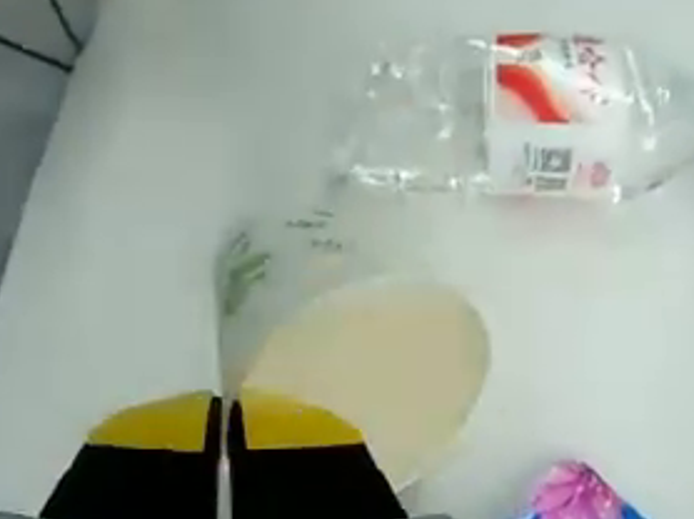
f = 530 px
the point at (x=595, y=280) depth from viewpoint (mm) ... 189
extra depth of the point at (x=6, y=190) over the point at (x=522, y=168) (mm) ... 126
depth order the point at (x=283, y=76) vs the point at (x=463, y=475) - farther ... point at (x=283, y=76)
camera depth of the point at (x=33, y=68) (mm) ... 321
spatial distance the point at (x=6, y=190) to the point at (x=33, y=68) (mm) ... 99
